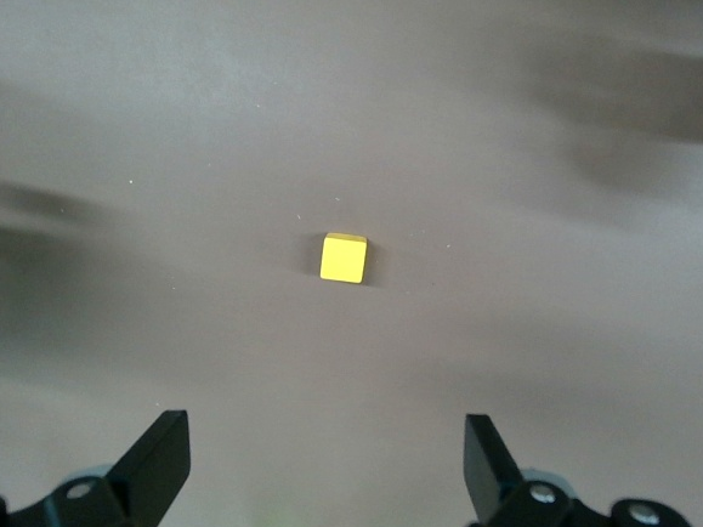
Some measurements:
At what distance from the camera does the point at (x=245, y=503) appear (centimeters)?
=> 69.2
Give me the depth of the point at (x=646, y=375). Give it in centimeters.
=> 61.2
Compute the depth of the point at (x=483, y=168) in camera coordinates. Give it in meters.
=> 0.569
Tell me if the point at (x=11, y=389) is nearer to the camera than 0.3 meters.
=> nope
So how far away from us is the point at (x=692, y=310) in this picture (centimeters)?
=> 58.9
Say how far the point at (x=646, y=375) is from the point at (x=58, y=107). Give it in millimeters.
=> 832
